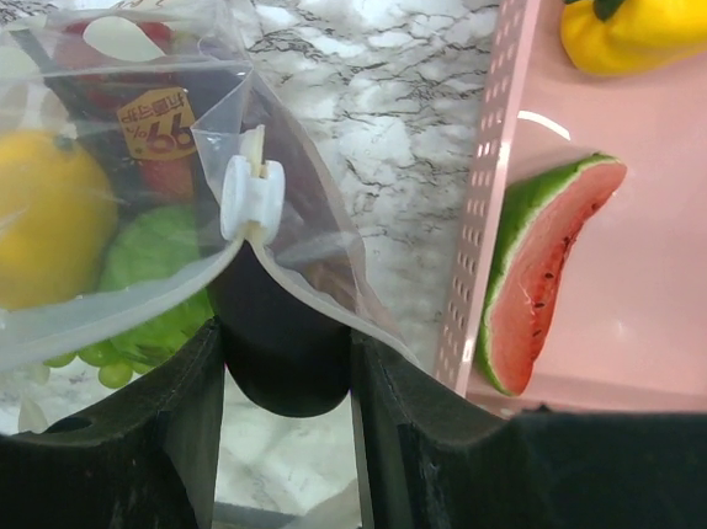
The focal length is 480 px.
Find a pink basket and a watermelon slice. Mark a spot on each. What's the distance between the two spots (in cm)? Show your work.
Pink basket: at (626, 346), depth: about 30.0 cm
Watermelon slice: at (547, 208), depth: about 25.2 cm
Gap in the image plane: about 10.9 cm
Depth gap = 30.0 - 25.2 = 4.8 cm
Straight-line distance = sqrt(gap in the image plane^2 + depth gap^2) = sqrt(10.9^2 + 4.8^2) = 11.9 cm
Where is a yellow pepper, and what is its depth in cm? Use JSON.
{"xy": [628, 21], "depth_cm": 20.9}
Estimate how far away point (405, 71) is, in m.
0.279
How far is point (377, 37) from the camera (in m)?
0.276
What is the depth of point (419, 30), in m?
0.274
